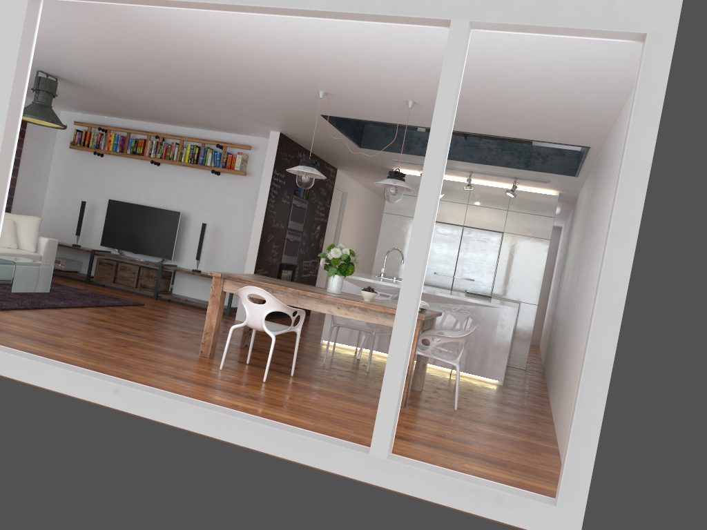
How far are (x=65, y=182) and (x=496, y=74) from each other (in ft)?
24.8

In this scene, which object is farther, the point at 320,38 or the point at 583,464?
the point at 320,38

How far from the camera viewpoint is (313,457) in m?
3.07

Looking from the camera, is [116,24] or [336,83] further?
[336,83]

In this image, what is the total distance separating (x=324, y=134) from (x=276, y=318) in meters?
2.89

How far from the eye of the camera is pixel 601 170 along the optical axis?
536 centimetres

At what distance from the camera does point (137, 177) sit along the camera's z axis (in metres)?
9.13

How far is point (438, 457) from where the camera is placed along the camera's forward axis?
3636 millimetres

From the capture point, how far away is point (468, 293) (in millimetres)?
7283

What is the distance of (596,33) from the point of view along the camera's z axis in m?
2.74

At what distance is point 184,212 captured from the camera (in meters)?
8.89

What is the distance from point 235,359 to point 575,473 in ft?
11.0

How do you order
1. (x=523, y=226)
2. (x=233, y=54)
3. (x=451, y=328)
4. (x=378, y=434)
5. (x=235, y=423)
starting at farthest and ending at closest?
(x=523, y=226) → (x=451, y=328) → (x=233, y=54) → (x=235, y=423) → (x=378, y=434)

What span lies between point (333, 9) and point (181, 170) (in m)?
6.26

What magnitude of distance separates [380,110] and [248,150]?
10.8 ft

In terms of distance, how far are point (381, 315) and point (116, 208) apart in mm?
5666

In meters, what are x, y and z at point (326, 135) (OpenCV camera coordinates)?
(-0.34, -1.60, 7.58)

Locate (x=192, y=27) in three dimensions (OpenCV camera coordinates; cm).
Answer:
(-117, -173, 447)

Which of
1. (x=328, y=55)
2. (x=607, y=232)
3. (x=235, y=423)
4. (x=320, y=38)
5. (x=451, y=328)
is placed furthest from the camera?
(x=451, y=328)

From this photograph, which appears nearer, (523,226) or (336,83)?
(336,83)

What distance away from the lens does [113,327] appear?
585 cm

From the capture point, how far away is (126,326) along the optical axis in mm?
6013

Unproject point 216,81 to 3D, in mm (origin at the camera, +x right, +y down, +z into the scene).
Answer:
(-1325, -1772, 5920)
